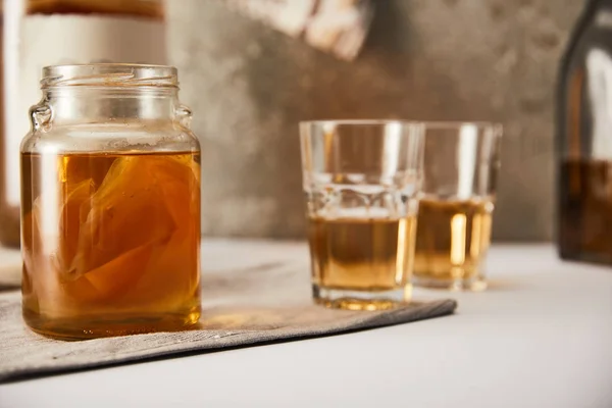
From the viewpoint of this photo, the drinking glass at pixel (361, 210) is 85 cm away.
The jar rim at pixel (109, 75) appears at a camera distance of 75 cm.
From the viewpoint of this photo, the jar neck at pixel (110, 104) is 76 cm away.
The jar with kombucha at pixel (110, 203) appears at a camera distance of 74 cm.
